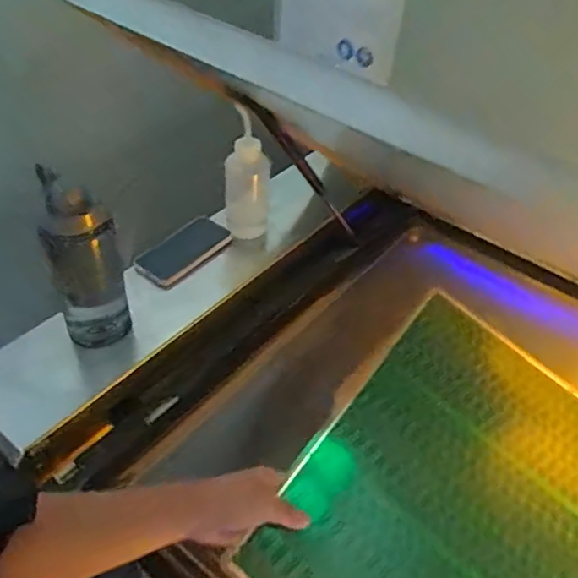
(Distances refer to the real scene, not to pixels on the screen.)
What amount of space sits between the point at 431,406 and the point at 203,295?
0.37 metres

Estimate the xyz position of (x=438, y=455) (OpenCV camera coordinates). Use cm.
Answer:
(17.5, 19.5, 68.7)

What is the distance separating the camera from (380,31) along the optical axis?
2.675ft

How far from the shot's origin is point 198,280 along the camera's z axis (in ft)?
2.93

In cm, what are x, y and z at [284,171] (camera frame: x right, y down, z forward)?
(-0.9, -21.9, 110.2)

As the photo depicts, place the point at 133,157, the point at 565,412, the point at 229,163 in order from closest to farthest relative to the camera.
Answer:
the point at 565,412, the point at 229,163, the point at 133,157

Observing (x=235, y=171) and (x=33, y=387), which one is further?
(x=235, y=171)

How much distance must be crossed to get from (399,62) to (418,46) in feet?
0.11

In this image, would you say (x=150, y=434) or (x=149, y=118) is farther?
(x=149, y=118)

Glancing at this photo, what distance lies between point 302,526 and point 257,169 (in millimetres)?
540

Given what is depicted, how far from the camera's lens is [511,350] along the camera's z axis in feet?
2.65

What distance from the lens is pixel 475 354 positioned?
0.78 m

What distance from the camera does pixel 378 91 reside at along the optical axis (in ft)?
2.84

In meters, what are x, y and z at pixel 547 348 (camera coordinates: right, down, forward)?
(0.498, 0.115, 1.136)

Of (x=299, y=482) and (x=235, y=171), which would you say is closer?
(x=299, y=482)

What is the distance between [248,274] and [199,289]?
0.287 ft

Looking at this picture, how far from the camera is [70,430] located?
787 mm

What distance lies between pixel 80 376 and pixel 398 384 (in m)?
0.43

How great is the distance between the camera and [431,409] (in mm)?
719

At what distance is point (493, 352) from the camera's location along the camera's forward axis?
0.80 meters

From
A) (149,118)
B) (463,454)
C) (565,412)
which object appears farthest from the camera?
(149,118)

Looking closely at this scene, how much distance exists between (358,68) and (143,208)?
73.4cm

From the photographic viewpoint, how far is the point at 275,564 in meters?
0.57
